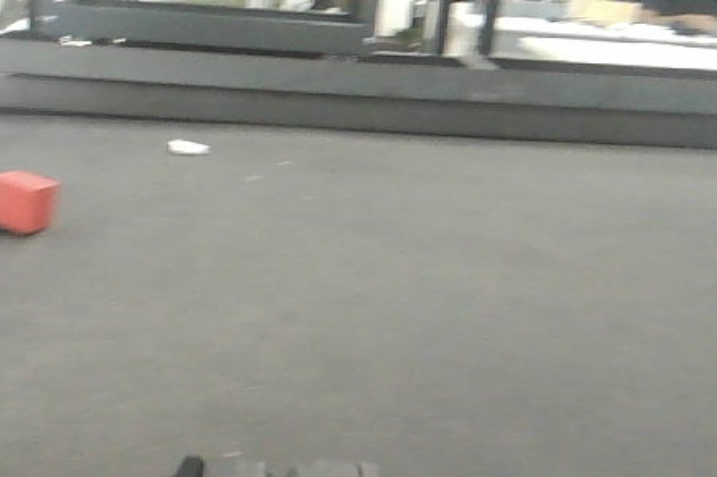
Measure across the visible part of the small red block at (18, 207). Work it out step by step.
Real size: about 4.6 cm
Opposite edges: (13, 232), (27, 174)
Size in the image = sqrt((27 - 13)^2 + (232 - 174)^2) = 60 px
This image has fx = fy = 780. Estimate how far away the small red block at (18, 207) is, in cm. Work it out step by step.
Depth = focal length * real size / size in the image = 780 * 4.6 / 60 = 59.8 cm
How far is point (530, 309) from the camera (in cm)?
52.8
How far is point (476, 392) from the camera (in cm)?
42.7
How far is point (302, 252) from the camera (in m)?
0.600
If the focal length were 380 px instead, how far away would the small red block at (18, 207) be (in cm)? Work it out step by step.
Depth = focal length * real size / size in the image = 380 * 4.6 / 60 = 29.1 cm
